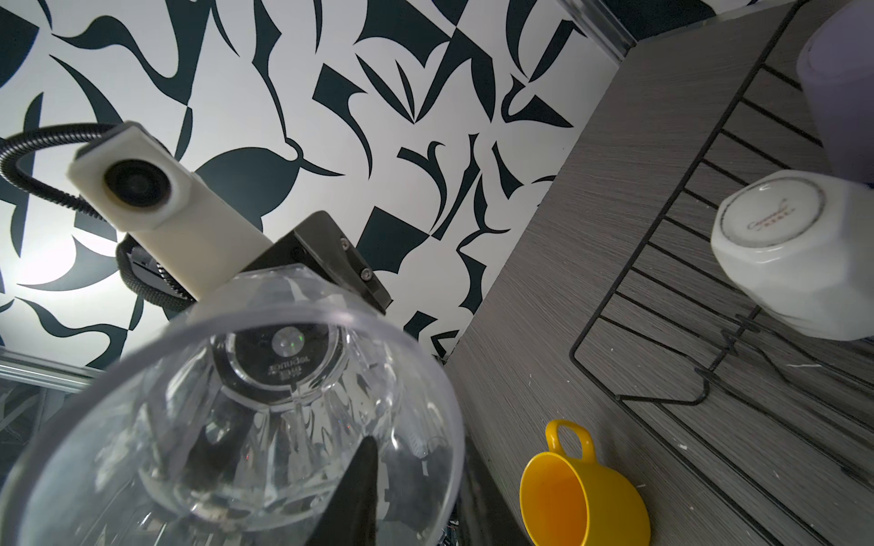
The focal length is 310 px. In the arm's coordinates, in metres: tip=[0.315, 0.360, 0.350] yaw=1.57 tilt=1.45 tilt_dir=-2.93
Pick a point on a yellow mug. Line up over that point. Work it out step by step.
Yellow mug: at (590, 507)
Going straight down, the gripper lands at: (422, 449)
Gap right in the image ≈ -0.097 m (measured in the arm's xy plane; from this camera angle, the point appears right of the landing spot)
Gap up in the image ≈ 0.038 m (measured in the arm's xy plane; from this camera angle, the point appears below the landing spot)
Image right, in the arm's axes = (cos(yaw), sin(yaw)) = (cos(1.57), sin(1.57)) = (0.001, 1.000)
Image up, in the arm's axes = (-sin(yaw), cos(yaw)) = (-1.000, 0.001)
Move = gap right · image right + gap up · image up = -0.097 · (0.001, 1.000) + 0.038 · (-1.000, 0.001) = (-0.038, -0.097) m
New position = tip + move = (0.315, 0.360) + (-0.038, -0.097) = (0.277, 0.263) m
Distance to move = √((-0.038)² + (-0.097)²) = 0.104 m
Lined up to begin with (within 0.02 m)? 0.104 ≥ 0.02, so no
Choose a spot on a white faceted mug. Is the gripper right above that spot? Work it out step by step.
White faceted mug: at (778, 247)
Going straight down, the gripper lands at: (422, 449)
Gap right in the image ≈ 0.106 m
Gap up in the image ≈ 0.107 m
Image right, in the arm's axes = (cos(yaw), sin(yaw)) = (cos(1.57), sin(1.57)) = (0.001, 1.000)
Image up, in the arm's axes = (-sin(yaw), cos(yaw)) = (-1.000, 0.001)
Move = gap right · image right + gap up · image up = 0.106 · (0.001, 1.000) + 0.107 · (-1.000, 0.001) = (-0.107, 0.106) m
New position = tip + move = (0.315, 0.360) + (-0.107, 0.106) = (0.208, 0.466) m
Distance to move = √((-0.107)² + 0.106²) = 0.151 m
Lined up (within 0.02 m)? 0.151 ≥ 0.02, so no
